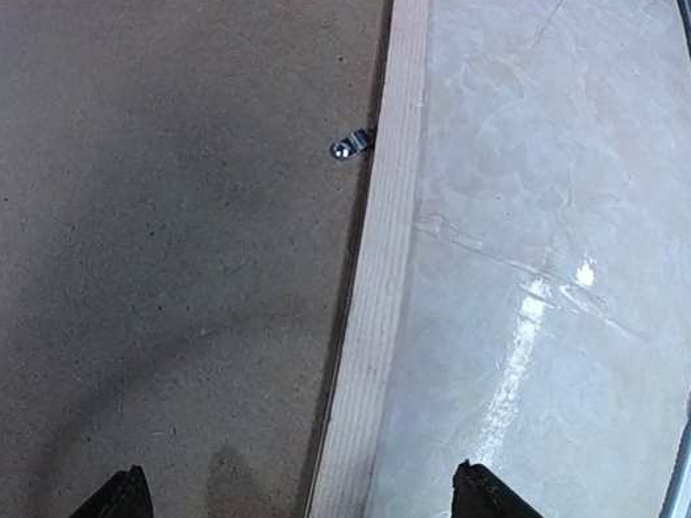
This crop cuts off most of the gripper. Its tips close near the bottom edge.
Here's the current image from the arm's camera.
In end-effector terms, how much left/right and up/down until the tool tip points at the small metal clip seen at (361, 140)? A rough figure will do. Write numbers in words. twenty-six millimetres to the right / fifty-four millimetres up
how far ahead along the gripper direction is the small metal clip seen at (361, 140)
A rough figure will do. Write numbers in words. one hundred sixteen millimetres
